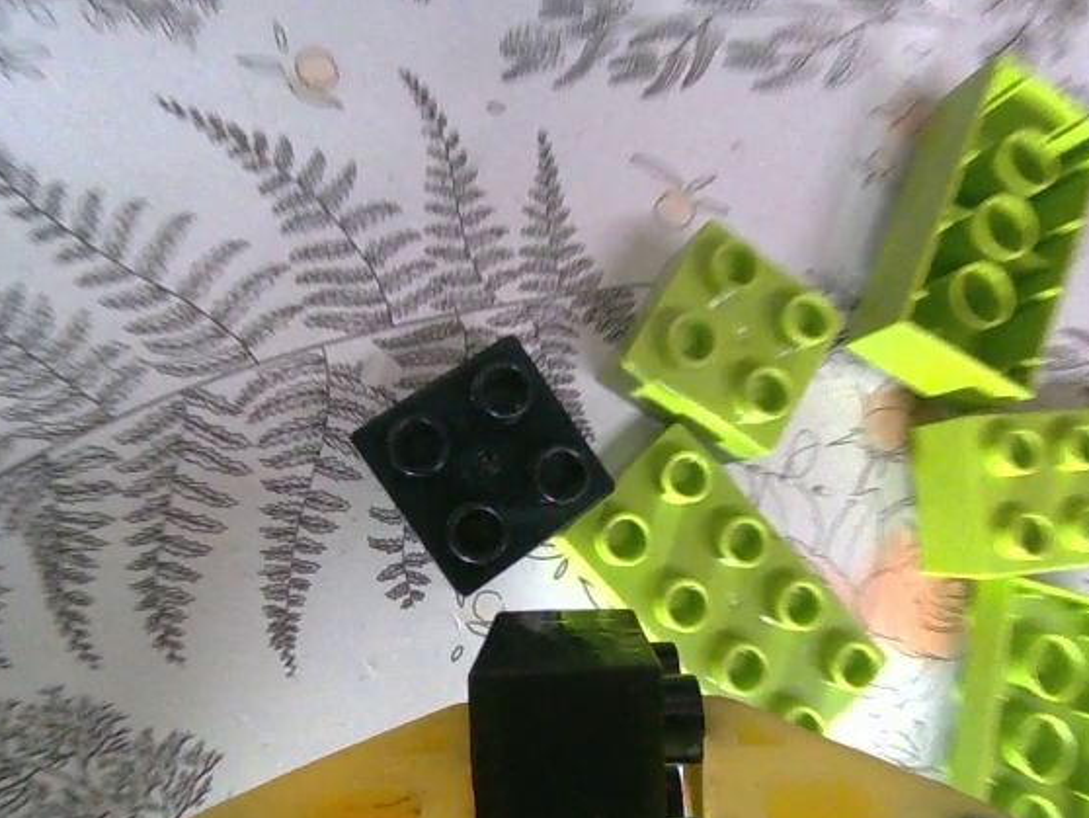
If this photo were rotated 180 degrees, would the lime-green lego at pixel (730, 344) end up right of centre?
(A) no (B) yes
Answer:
(A)
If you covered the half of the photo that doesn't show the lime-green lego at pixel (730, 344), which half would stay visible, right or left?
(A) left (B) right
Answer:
(B)
